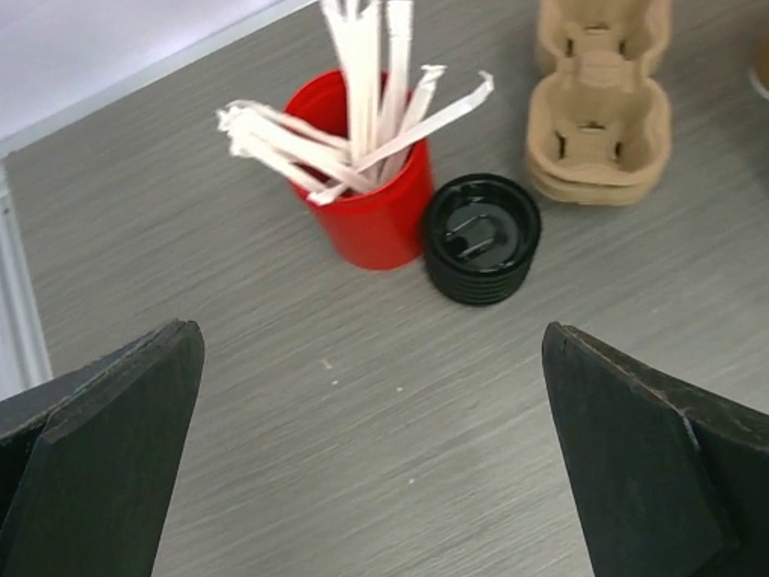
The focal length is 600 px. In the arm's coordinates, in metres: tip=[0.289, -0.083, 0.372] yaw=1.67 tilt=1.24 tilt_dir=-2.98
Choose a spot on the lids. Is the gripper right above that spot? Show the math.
Lids: pixel (480, 240)
Where the gripper would land: (453, 434)
Error right in the picture ≈ 0.032 m
Error up in the picture ≈ 0.141 m
Picture right, in the arm's axes = (cos(yaw), sin(yaw)) = (cos(1.67), sin(1.67)) = (-0.099, 0.995)
Picture up, in the arm's axes = (-sin(yaw), cos(yaw)) = (-0.995, -0.099)
Move = error right * picture right + error up * picture up = 0.032 * (-0.099, 0.995) + 0.141 * (-0.995, -0.099) = (-0.143, 0.018) m
Goal = tip + move = (0.289, -0.083) + (-0.143, 0.018) = (0.146, -0.065) m
Length of the move = sqrt((-0.143)^2 + 0.018^2) = 0.144 m
Lined up (within 0.02 m)? 0.144 >= 0.02, so no
